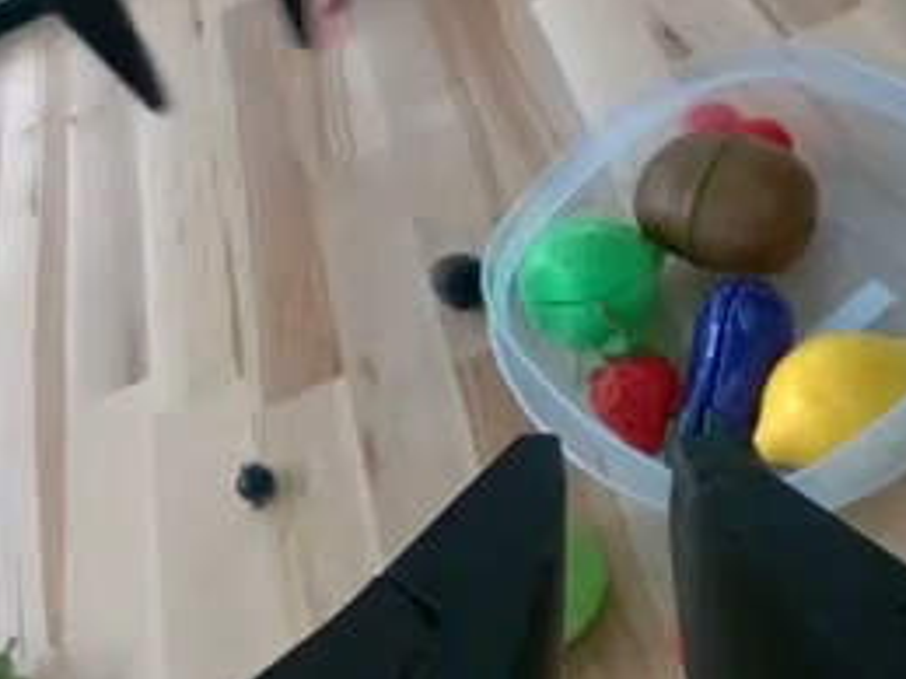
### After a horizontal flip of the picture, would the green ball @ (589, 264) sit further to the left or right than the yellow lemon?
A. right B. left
A. right

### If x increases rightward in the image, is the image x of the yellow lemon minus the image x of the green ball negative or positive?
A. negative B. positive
B. positive

